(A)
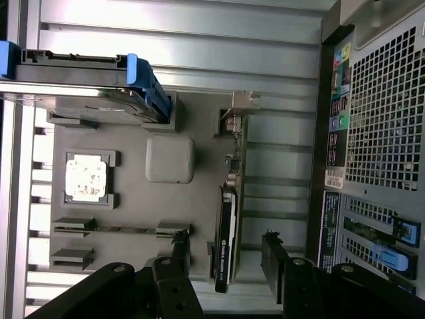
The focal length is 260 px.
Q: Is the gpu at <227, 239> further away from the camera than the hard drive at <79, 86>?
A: yes
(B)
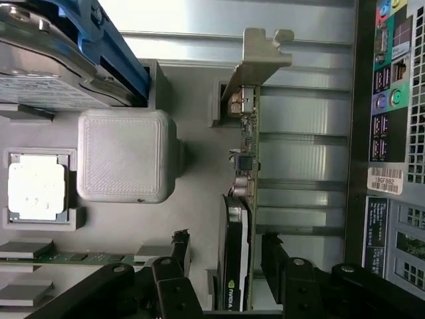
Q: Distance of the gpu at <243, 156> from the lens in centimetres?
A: 14.8 cm
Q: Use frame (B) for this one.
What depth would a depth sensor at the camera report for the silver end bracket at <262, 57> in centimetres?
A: 9.8 cm
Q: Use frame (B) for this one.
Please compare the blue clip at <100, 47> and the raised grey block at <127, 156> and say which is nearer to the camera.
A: the raised grey block
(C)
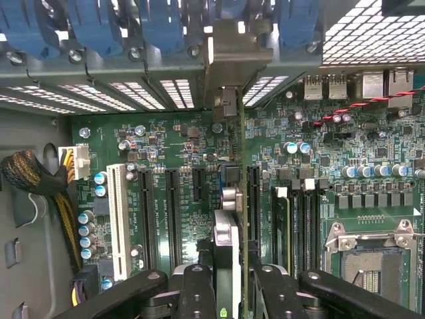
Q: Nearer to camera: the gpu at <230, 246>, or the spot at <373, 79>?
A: the gpu at <230, 246>
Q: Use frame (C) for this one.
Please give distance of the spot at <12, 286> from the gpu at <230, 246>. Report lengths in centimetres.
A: 12.4 cm
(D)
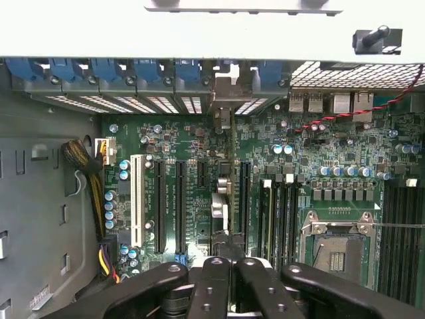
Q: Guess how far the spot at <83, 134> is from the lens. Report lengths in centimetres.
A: 22.5 cm
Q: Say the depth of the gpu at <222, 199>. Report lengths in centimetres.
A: 20.4 cm
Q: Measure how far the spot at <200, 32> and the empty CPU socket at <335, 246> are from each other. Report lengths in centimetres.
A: 24.3 cm
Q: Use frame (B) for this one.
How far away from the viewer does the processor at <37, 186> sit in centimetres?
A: 20.0 cm
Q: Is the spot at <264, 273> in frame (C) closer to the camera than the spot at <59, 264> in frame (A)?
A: yes
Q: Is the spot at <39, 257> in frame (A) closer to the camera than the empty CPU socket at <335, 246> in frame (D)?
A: no
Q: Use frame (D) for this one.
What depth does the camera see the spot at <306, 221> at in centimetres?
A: 25.7 cm
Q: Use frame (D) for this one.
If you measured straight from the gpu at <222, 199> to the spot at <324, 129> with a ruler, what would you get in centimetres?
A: 12.0 cm
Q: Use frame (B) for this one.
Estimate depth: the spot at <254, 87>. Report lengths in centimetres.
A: 13.5 cm
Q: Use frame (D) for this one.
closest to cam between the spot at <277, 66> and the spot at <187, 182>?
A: the spot at <277, 66>
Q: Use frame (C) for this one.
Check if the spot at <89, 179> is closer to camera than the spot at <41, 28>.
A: no
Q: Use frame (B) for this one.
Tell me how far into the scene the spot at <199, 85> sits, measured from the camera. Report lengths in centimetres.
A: 21.7 cm
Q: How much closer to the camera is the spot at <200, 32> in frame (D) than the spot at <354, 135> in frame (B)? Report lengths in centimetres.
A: 10.9 cm
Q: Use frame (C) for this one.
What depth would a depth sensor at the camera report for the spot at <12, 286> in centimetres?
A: 14.2 cm
